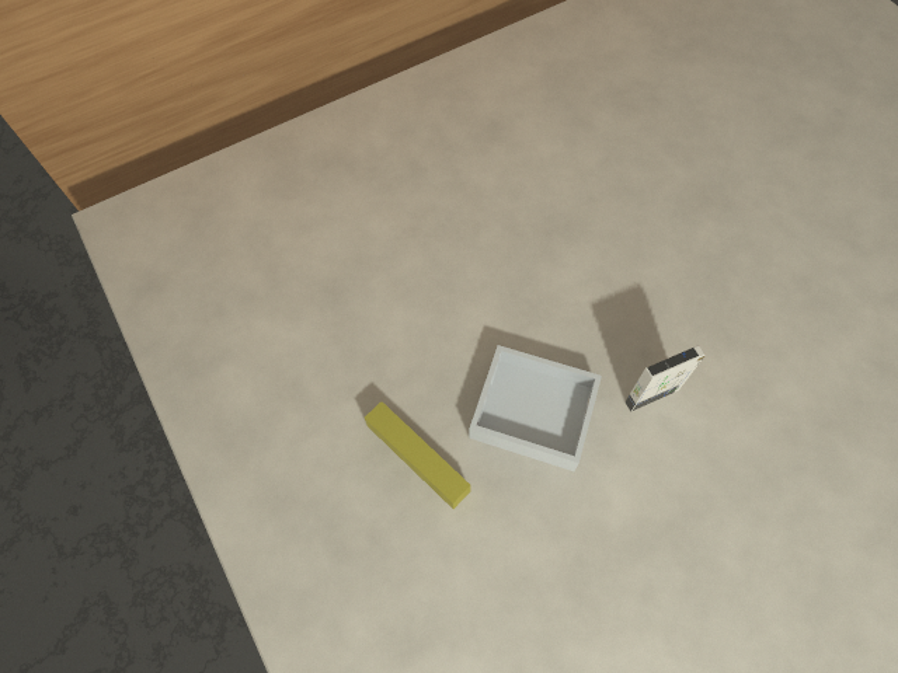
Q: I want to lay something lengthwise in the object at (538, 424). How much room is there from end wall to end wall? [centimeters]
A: about 9 centimeters
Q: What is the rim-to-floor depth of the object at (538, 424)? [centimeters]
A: about 2 centimeters
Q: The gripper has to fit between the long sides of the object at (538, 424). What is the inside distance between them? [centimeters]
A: about 7 centimeters
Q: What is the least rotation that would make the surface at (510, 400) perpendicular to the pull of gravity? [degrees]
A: about 0 degrees
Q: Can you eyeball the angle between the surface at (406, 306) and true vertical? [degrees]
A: about 90 degrees
